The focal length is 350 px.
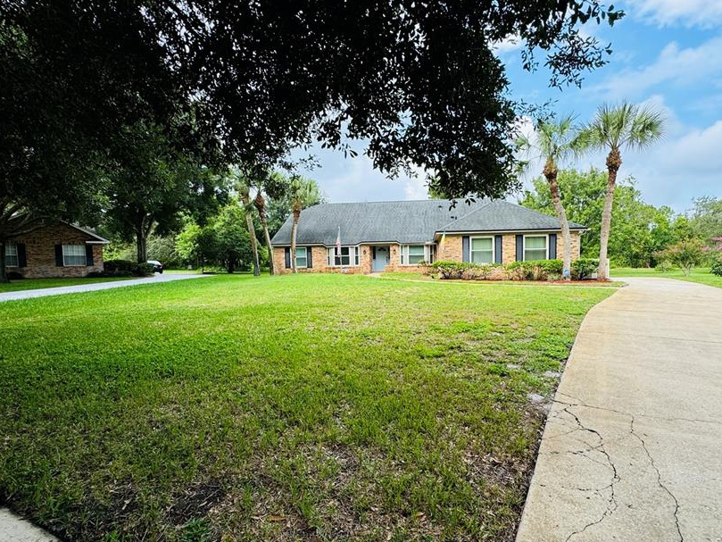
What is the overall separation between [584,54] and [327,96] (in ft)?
8.88

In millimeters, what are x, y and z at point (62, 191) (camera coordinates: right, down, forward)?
(-4352, -1146, 5693)

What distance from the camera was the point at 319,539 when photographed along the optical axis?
1774mm

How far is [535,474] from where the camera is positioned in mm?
2165

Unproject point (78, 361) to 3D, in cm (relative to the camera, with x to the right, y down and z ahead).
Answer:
(-361, 119, 486)

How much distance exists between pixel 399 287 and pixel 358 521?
1138 centimetres

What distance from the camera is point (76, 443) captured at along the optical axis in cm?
282

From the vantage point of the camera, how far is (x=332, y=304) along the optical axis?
9009mm

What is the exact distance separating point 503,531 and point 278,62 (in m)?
4.34

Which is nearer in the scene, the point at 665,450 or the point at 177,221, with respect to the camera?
the point at 665,450

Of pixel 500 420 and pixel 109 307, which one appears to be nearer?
pixel 500 420

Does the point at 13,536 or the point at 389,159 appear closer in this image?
the point at 13,536

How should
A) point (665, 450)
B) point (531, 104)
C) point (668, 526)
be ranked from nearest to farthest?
point (668, 526) < point (665, 450) < point (531, 104)

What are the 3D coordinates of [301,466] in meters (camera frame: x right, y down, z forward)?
(-0.39, 1.34, 2.39)

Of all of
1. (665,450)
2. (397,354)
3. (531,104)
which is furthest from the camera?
(397,354)

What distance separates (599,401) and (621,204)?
3688cm

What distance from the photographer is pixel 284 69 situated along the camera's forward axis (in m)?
3.84

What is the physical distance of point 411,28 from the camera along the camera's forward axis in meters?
3.33

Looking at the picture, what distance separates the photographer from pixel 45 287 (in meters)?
15.7

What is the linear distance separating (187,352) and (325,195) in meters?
41.4

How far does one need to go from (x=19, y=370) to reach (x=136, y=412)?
7.80 ft

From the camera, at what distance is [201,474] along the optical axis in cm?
237

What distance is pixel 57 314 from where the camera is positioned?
27.9ft
